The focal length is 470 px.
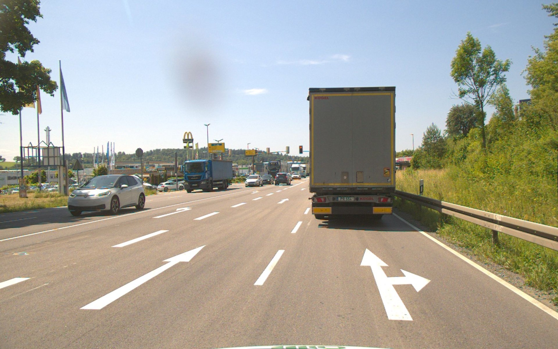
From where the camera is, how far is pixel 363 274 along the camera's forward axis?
7246mm

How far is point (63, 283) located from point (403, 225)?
10104 mm

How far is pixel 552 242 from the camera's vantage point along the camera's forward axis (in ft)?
21.7

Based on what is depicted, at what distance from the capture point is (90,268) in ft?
25.8

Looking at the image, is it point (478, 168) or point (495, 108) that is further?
point (495, 108)

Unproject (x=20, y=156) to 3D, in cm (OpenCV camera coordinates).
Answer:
(-2219, -124, 3961)

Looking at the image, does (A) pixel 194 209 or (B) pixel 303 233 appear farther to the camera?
(A) pixel 194 209

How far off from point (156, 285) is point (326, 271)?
8.55 feet

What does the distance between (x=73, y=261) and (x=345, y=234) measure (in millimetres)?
6614

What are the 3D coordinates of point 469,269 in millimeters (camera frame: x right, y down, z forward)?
(3033, 1519, 7658)

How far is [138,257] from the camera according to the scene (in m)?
8.87

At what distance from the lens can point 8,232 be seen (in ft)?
44.2

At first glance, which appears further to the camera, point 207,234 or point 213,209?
point 213,209

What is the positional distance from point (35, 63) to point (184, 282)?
82.3 ft

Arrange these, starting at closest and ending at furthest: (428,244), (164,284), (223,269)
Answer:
1. (164,284)
2. (223,269)
3. (428,244)

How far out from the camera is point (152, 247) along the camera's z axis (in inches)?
395

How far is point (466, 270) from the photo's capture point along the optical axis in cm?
752

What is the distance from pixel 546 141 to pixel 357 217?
12034mm

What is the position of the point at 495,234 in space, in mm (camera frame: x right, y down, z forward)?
(4128, 1162, 9149)

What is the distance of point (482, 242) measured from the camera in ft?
31.1

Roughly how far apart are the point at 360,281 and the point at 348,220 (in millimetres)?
9341

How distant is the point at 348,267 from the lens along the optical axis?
25.8ft

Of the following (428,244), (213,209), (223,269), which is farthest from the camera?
(213,209)
